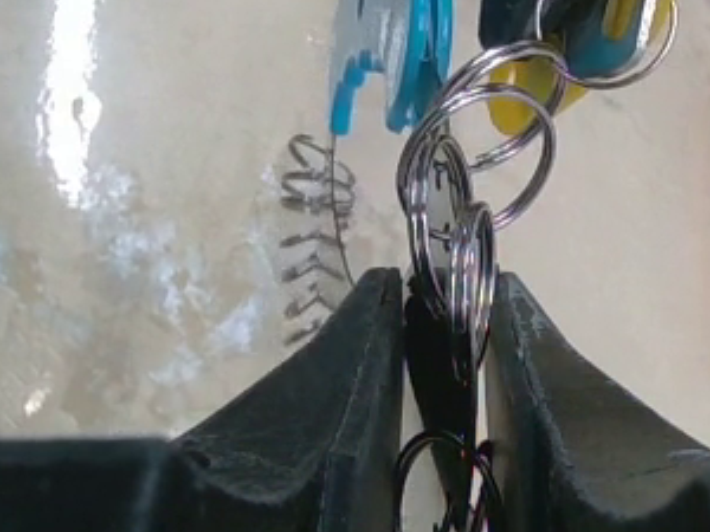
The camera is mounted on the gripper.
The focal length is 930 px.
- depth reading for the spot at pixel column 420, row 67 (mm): 141
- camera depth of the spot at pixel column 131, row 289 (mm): 394
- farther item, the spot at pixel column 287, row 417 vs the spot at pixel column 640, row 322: spot at pixel column 640, row 322
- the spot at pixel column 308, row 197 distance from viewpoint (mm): 436
